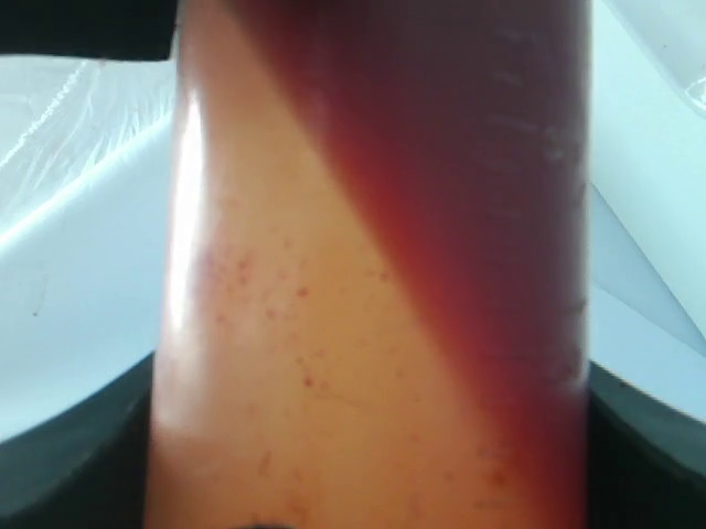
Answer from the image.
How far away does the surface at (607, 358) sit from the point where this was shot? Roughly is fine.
Maybe 40 cm.
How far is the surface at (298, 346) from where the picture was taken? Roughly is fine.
The depth is 7 cm.
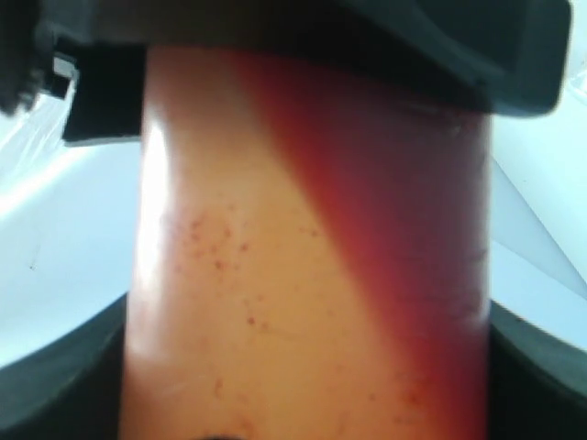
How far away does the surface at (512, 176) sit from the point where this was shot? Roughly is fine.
Maybe 42 cm.
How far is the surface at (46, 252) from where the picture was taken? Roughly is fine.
The depth is 48 cm.
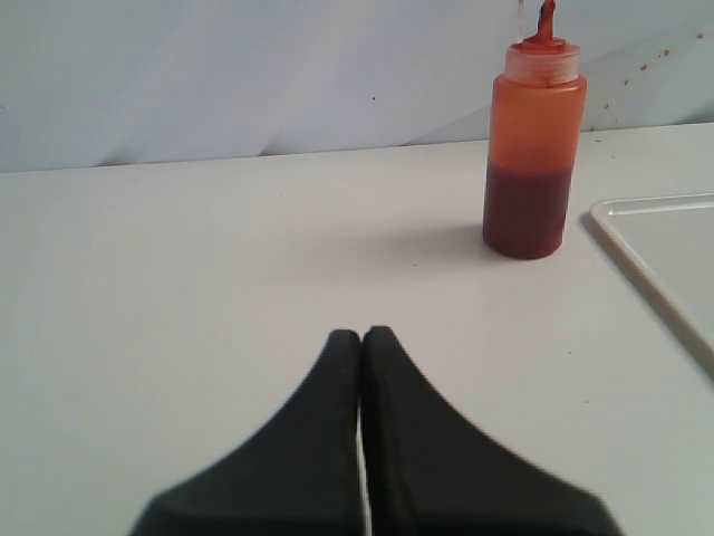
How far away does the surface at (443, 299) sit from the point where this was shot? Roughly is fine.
Maybe 42 cm.
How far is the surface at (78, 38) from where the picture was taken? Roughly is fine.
The depth is 59 cm.
